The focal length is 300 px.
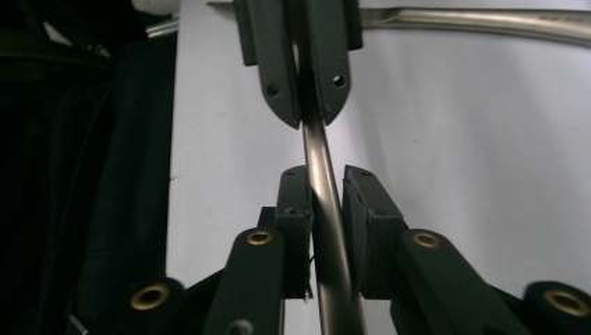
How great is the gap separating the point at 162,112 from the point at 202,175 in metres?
0.097

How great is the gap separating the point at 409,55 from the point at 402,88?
2.2 centimetres

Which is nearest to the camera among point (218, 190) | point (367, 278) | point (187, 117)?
point (367, 278)

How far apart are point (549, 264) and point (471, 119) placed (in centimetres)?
6.8

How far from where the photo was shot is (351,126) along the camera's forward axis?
0.155 m

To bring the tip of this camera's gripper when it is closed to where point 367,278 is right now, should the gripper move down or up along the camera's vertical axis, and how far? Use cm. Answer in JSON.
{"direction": "down", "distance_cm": 1.9}

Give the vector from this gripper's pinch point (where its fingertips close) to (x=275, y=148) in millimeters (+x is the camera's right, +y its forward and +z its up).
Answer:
(-19, 46, 16)

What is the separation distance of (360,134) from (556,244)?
9.1 centimetres

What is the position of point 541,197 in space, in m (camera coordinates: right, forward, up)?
(0.102, 0.125, -0.012)

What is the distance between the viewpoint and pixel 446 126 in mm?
145

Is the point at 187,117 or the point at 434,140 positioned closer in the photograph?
the point at 434,140

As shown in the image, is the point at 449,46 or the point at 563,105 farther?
the point at 449,46

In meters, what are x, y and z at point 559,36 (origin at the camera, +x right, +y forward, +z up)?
(0.129, 0.147, 0.064)

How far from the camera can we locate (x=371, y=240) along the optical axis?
0.221 feet

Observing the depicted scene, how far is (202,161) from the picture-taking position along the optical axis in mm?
165

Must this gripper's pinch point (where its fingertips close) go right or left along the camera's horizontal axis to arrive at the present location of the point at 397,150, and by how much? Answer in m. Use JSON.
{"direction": "right", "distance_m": 0.040}

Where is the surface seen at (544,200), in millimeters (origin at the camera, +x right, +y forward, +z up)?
(103, 124, -14)

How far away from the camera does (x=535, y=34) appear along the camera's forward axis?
5.90 inches

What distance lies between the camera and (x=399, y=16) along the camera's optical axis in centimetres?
16.9

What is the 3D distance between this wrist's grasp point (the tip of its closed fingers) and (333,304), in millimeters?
47

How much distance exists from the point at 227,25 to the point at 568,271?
217 mm

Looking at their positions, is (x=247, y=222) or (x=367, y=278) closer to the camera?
(x=367, y=278)

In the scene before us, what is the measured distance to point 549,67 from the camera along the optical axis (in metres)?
0.145

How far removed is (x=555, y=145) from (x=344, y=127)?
0.092m

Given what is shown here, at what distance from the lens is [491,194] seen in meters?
0.129

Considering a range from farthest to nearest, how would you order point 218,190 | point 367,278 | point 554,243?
1. point 218,190
2. point 554,243
3. point 367,278

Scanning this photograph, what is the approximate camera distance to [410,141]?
14.6 cm
